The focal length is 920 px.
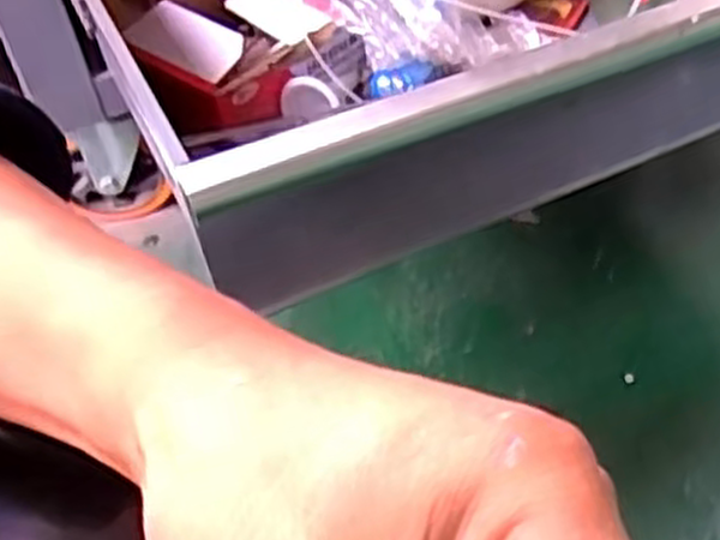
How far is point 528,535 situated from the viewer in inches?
6.11

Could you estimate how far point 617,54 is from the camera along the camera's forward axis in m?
0.609

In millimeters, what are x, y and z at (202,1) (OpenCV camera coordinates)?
(-128, -228, 830)

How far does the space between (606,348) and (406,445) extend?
74.3cm

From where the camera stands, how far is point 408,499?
162 mm

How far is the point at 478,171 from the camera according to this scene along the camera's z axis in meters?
0.648

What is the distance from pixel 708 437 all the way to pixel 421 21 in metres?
0.447

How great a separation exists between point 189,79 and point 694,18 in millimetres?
369

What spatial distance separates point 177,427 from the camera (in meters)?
0.191

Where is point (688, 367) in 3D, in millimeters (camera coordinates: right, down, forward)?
(315, 95, 850)

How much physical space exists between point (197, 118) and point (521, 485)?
60.7cm

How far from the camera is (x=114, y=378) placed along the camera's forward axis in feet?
0.669

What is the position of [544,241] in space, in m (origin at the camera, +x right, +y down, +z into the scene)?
(0.194, -0.030, 0.954)

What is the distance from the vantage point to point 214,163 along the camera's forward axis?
1.830ft

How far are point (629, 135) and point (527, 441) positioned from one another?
0.571m

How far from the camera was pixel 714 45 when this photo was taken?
0.649m

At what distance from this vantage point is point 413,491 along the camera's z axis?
0.534ft
